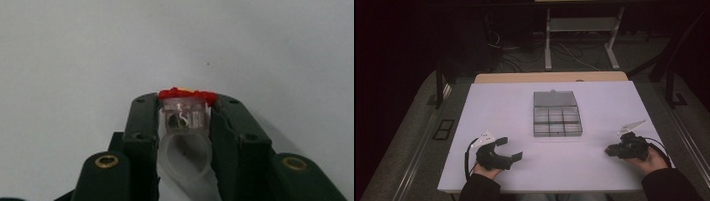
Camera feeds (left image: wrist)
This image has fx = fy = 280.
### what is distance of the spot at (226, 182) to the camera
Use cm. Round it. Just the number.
8

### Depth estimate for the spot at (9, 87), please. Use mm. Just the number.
129

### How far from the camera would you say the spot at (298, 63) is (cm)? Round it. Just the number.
12

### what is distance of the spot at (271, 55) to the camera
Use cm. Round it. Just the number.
12

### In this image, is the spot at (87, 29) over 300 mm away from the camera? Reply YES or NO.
NO

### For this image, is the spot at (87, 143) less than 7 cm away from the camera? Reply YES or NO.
NO

